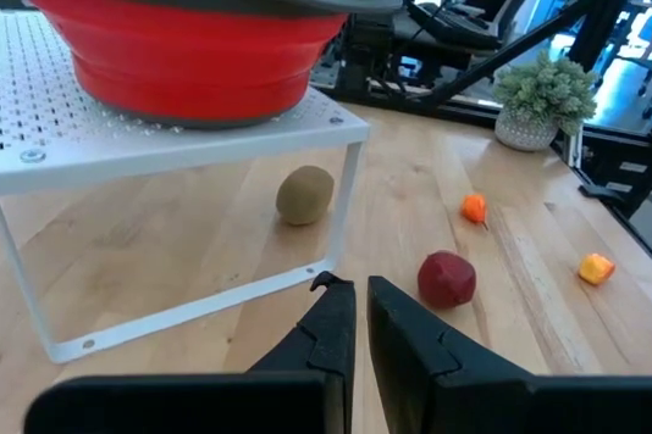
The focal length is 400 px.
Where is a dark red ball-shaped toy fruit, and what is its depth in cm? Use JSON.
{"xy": [447, 272], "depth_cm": 31.1}
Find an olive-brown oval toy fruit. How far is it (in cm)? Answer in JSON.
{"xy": [303, 198], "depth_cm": 37.1}
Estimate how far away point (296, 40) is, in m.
0.185
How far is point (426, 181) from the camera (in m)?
0.513
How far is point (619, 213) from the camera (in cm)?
51.4
